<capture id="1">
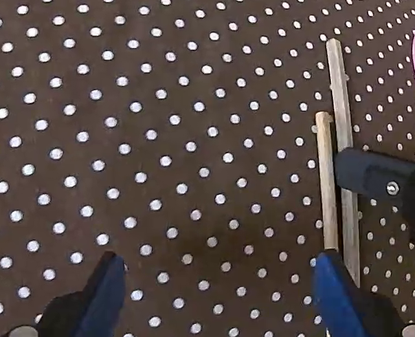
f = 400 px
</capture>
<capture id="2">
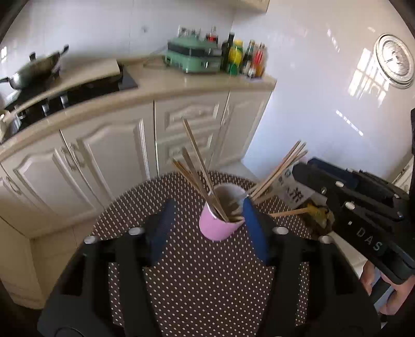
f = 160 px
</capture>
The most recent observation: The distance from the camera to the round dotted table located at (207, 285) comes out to 9.3 in.
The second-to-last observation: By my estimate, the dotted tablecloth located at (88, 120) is 5.6 in from the camera.
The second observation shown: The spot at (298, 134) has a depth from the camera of 35.7 in.
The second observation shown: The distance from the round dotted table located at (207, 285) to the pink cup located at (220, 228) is 4.9 in.
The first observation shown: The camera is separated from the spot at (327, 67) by 7.4 in.
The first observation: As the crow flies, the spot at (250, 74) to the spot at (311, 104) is 1.3 in.
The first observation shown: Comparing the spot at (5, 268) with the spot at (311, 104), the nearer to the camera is the spot at (5, 268).
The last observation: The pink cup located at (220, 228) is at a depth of 10.3 in.
